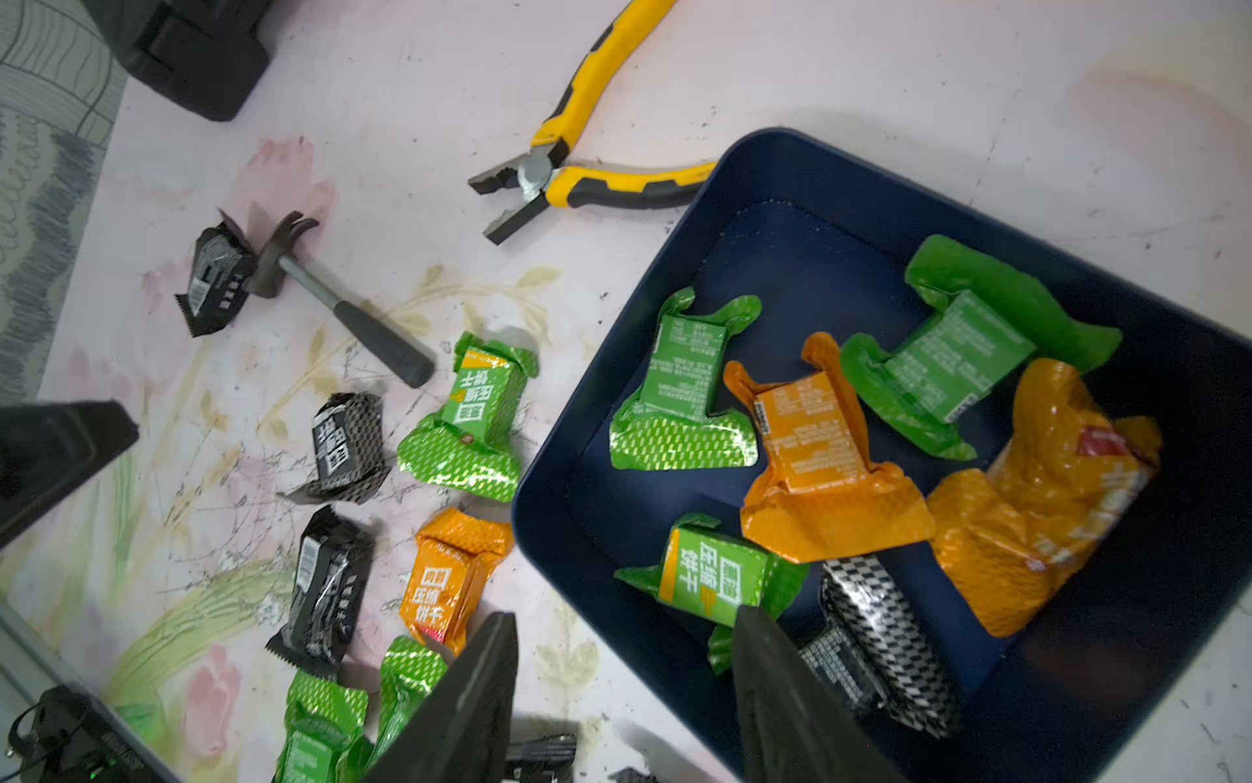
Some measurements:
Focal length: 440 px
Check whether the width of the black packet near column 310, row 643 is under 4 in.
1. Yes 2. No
1
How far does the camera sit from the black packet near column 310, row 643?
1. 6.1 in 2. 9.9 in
2
